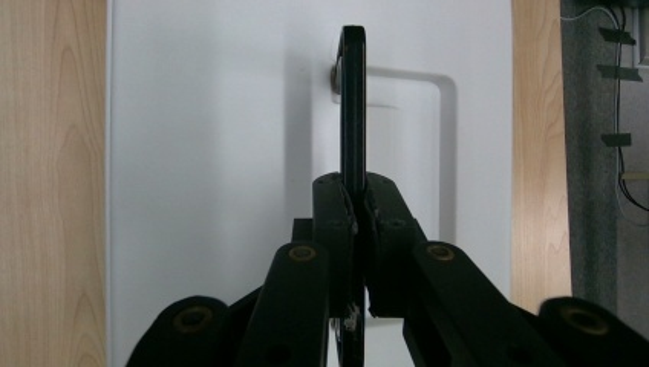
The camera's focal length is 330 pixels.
Operator: Which has more distance from the camera: the spot at pixel 101,86 or the black handle at 352,98?
Robot: spot at pixel 101,86
Operator: Which has more distance from the camera: the spot at pixel 625,262 or the spot at pixel 51,253?
Robot: spot at pixel 625,262
Operator: Which has more distance from the camera: the spot at pixel 590,205 or the spot at pixel 65,90?
Robot: spot at pixel 590,205
Operator: Along the viewing direction, how far away is the spot at pixel 19,312, in centimeters? Just the number.
Robot: 24.1
Operator: Guess how far the spot at pixel 58,182 is from the lens. In centimeters, please. Just the number.
Robot: 24.7
Operator: Let me check the distance from the black handle at 352,98 to the spot at pixel 19,312. In centimeters, please. Just the number.
Robot: 29.8
